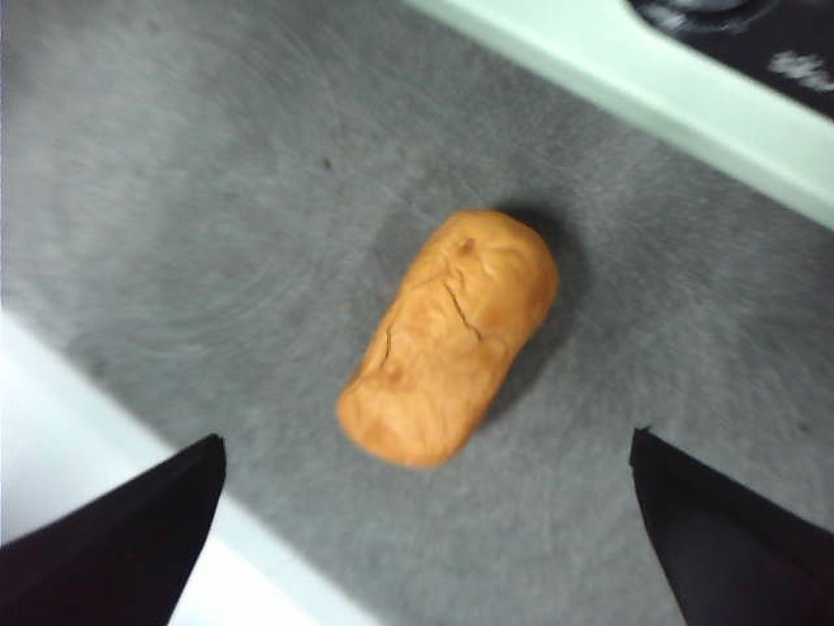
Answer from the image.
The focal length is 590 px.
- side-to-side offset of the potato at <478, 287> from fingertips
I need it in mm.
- 15 mm to the right
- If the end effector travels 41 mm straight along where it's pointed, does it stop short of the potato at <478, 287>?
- yes
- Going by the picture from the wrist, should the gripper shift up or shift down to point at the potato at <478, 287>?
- up
